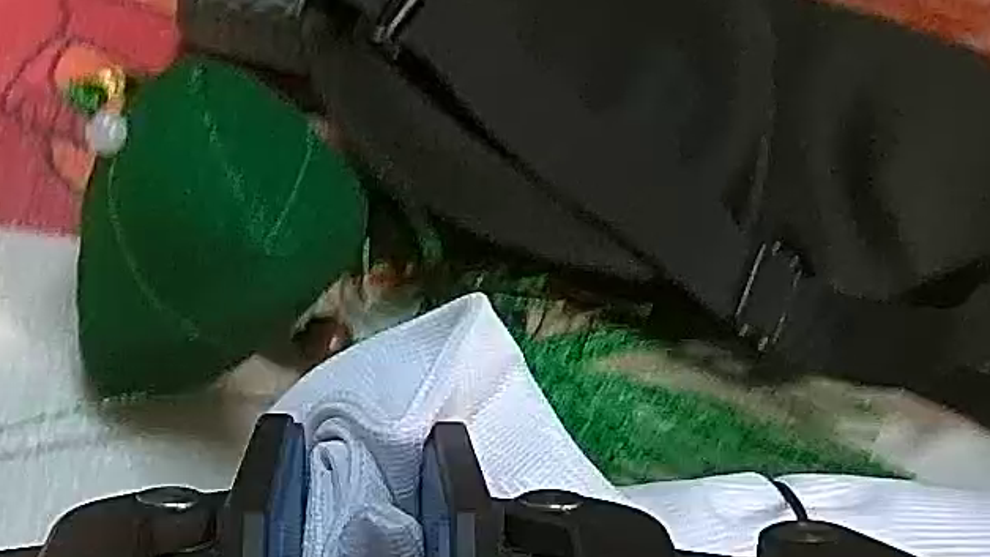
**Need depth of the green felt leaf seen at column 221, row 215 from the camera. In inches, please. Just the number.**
8

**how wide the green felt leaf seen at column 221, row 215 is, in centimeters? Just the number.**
6

